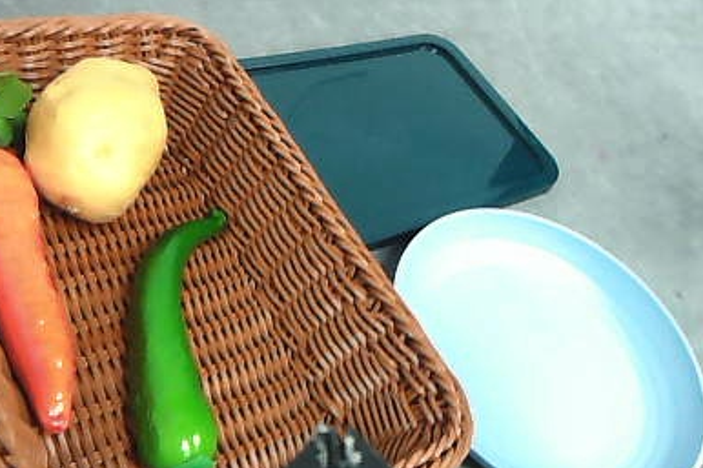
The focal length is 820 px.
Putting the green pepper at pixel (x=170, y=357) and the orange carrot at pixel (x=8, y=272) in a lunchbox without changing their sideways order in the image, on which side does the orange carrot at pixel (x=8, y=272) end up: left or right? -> left
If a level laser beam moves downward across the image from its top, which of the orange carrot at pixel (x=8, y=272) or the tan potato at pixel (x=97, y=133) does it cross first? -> the tan potato
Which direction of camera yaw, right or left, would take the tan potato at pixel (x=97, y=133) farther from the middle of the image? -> right
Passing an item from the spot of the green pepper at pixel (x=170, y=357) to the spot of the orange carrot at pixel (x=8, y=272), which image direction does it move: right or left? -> left
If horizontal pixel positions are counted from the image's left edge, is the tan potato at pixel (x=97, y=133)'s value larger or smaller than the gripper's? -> smaller
